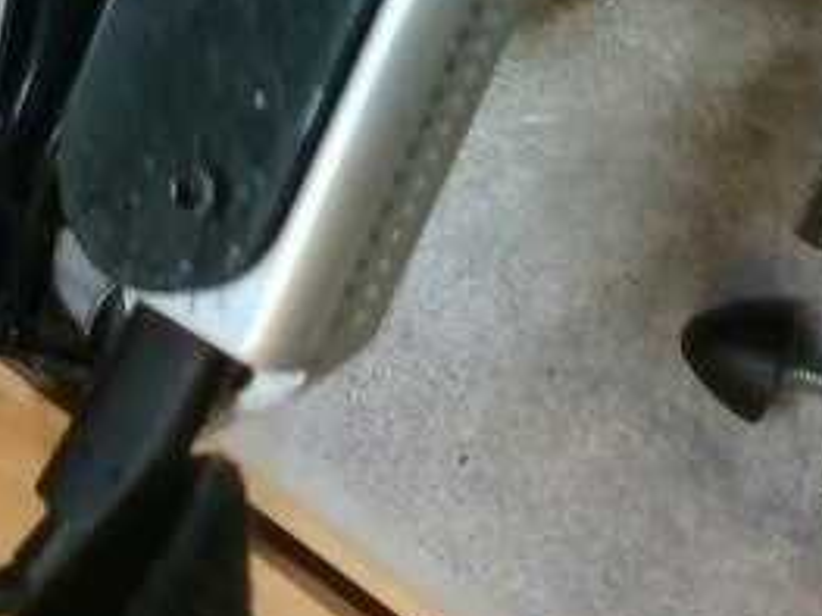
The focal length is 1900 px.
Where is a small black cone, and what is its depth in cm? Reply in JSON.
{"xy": [739, 345], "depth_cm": 28.9}
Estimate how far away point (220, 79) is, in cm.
17.5
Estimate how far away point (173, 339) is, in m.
0.183
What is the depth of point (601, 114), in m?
0.316
